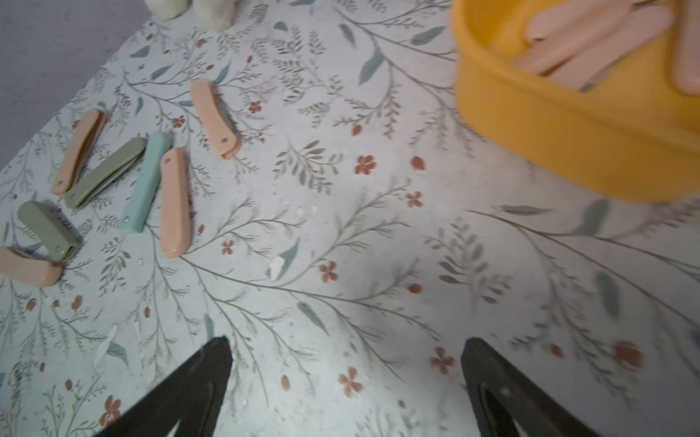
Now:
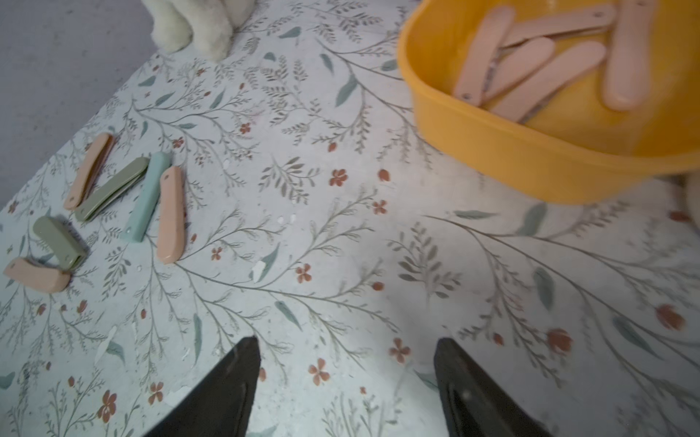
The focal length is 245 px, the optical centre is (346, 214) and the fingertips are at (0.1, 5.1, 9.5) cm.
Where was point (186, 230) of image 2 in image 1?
[192, 220]
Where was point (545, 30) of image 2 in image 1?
out of view
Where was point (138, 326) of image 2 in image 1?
[142, 326]
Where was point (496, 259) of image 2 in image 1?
[552, 261]
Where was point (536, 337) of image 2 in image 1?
[601, 349]
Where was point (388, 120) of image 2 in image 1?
[420, 101]
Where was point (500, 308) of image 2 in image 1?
[557, 316]
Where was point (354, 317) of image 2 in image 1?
[389, 322]
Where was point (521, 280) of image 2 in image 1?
[582, 286]
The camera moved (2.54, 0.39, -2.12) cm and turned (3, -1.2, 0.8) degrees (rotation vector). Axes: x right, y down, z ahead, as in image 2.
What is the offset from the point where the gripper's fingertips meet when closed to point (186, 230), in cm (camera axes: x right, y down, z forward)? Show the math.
In image 1: (192, 220)
Lens distortion: small
With the camera's turn undone = (192, 220) rotated by (-3, 1.2, -0.8) degrees = (199, 235)
Shift in x = 199 − 186 = 13 px
Pixels from centre = 199 − 346 = -147 px
Depth = (focal length × move right − pixels from centre × move ahead) / shift = (245 × 2.54 − (-147) × (-2.12)) / 13 = (622.3 − 311.64) / 13 = 310.66 / 13 = 23.9 cm
Right of the camera = (x − centre x) × depth / focal length = (186 − 346) × 23.9 / 245 = -15.6 cm
Down from the camera = (y − centre y) × depth / focal length = (230 − 214) × 23.9 / 245 = 1.6 cm
From the fingertips = (right, down, depth) − fingertips = (-15.6, 1.6, 23.9) − (0.1, 5.1, 9.5) = (-15.7, -3.5, 14.4) cm
Between the fingers? no
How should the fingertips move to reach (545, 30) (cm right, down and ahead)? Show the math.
In image 1: out of view, so can't triangulate
Depth ≈ 19.4 cm
Right of the camera ≈ 15.8 cm
Down from the camera ≈ -13.7 cm
From the fingertips = (right, down, depth) − fingertips = (15.8, -13.7, 19.4) − (0.1, 5.1, 9.5) = (15.7, -18.8, 9.9) cm
Between the fingers? no
